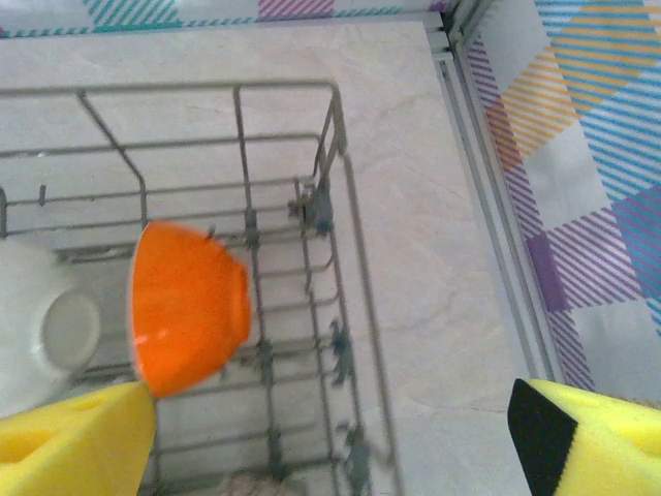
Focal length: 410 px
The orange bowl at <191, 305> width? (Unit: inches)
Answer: 2.9 inches
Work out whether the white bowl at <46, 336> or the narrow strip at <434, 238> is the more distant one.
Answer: the narrow strip
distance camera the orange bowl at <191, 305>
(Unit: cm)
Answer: 23.5 centimetres
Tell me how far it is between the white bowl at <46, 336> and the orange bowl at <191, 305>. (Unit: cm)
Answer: 8.4 centimetres
